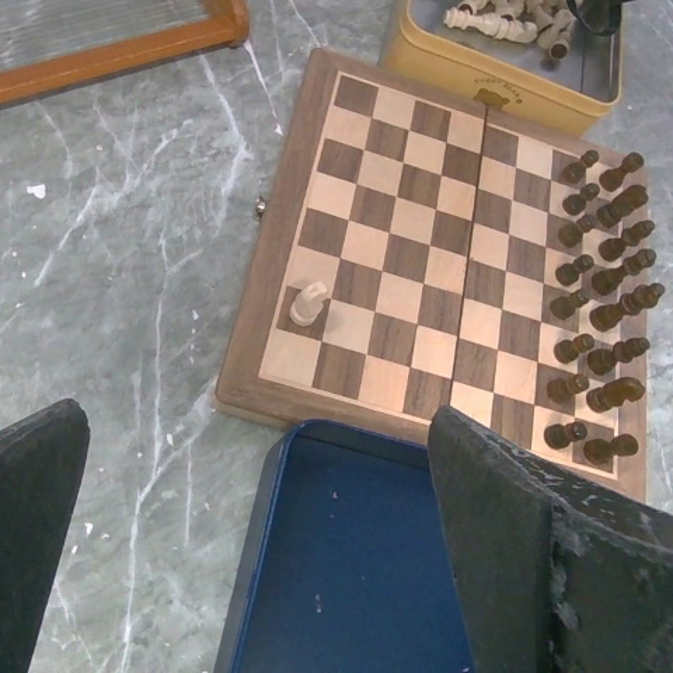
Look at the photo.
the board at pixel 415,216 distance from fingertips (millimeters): 314
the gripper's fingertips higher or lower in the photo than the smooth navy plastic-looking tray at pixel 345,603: higher
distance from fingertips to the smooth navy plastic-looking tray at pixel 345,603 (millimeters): 250
